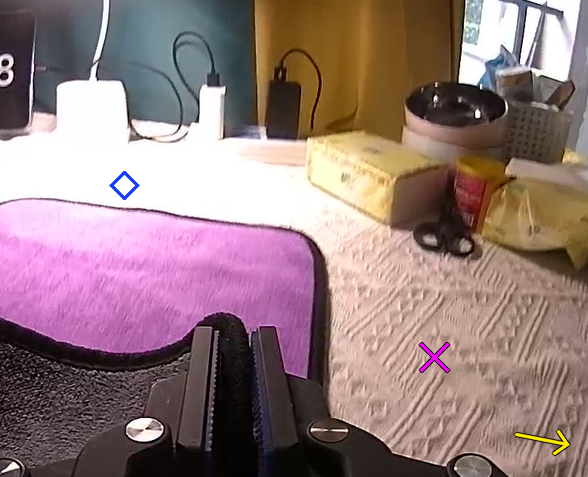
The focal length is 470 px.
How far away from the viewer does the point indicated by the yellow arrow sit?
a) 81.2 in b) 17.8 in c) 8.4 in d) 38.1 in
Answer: c) 8.4 in
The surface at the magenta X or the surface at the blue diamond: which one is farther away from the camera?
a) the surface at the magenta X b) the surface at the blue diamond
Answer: b) the surface at the blue diamond
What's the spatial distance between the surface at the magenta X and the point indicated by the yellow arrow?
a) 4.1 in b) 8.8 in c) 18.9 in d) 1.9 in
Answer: a) 4.1 in
